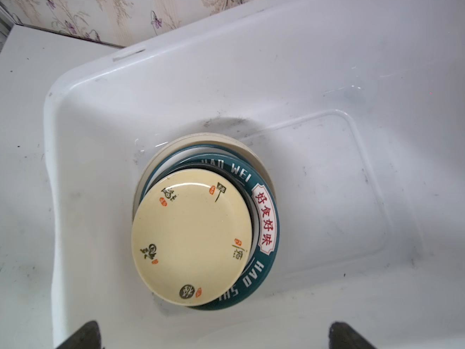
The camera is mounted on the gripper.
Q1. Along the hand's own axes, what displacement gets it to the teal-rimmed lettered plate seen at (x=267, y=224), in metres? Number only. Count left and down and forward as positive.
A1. (-0.066, 0.060, 0.171)

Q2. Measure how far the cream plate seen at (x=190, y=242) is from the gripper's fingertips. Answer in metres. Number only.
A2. 0.211

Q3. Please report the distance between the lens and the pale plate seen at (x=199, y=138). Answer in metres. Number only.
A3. 0.323

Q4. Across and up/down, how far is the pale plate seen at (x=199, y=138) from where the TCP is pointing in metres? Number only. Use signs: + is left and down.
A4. (0.013, -0.012)

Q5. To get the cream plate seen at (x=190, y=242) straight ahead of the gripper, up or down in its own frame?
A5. down

